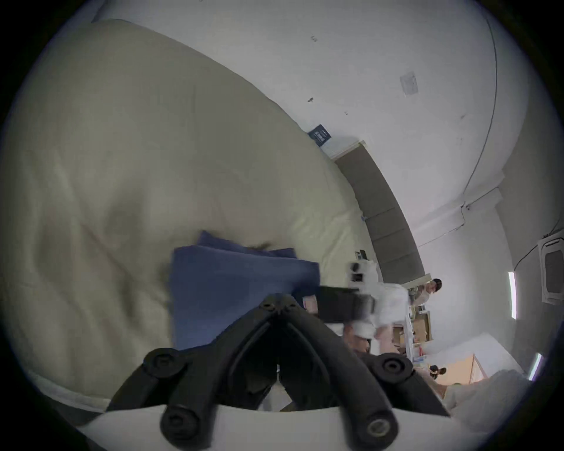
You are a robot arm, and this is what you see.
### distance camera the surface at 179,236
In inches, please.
6.7 inches.

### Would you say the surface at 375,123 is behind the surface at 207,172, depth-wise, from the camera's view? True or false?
True.

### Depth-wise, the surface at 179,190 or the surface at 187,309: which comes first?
The surface at 187,309.

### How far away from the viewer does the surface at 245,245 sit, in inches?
9.7 inches.

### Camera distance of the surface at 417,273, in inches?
30.4 inches.

